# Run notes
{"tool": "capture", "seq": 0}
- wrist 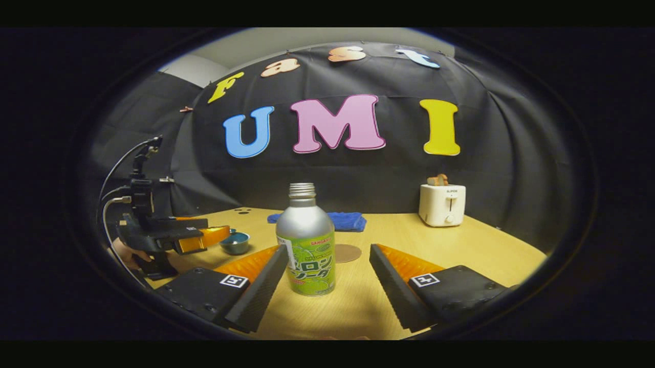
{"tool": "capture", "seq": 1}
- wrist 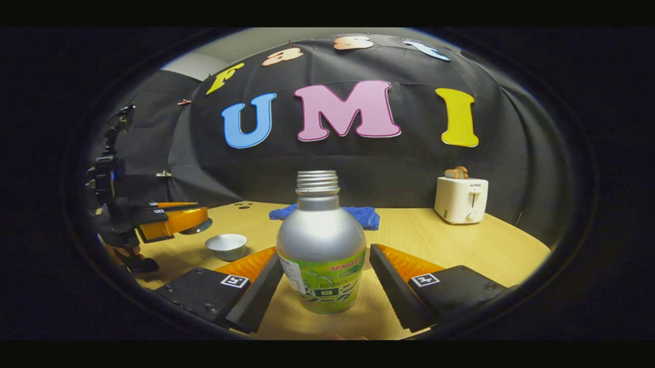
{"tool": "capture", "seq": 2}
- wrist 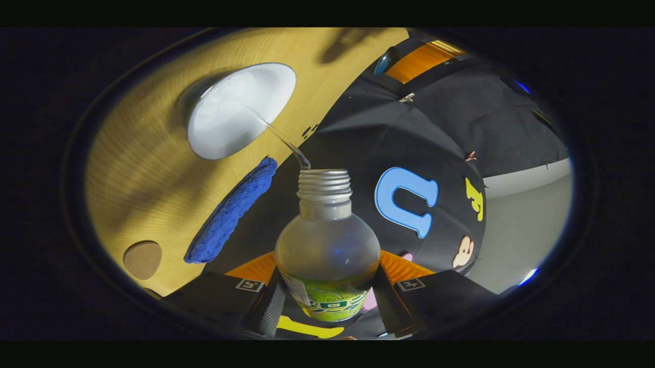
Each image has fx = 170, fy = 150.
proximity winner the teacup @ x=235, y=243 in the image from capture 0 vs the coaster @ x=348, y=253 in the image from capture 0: the teacup
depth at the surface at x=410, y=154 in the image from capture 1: 53.1 cm
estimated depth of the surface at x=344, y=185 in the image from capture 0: 67.5 cm
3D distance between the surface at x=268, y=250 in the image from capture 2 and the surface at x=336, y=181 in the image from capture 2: 46.6 cm
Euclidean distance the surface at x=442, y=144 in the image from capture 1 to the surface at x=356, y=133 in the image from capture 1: 33.2 cm
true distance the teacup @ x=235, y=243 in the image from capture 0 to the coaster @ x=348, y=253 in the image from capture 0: 25.7 cm
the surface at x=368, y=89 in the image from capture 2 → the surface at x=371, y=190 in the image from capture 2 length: 44.3 cm
